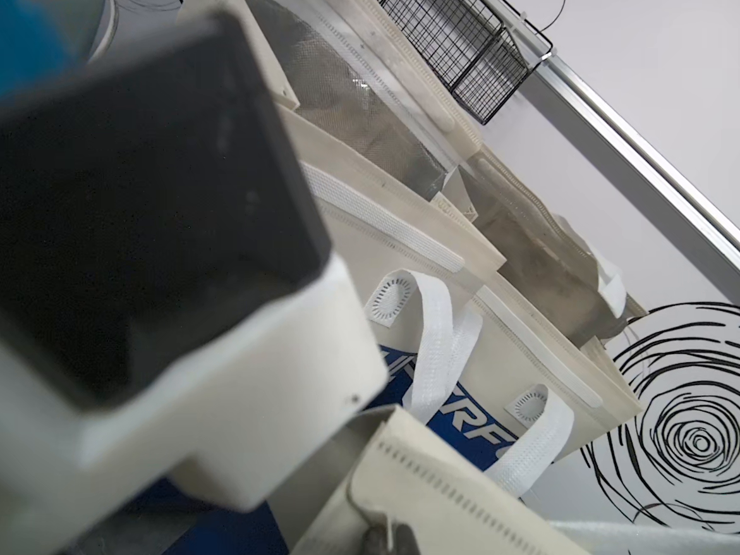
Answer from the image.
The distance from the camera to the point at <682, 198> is 20 inches.
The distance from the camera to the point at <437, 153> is 12 inches.
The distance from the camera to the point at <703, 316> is 21 inches.
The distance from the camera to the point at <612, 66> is 23 inches.
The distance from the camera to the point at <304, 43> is 10 inches.
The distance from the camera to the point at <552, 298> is 13 inches.
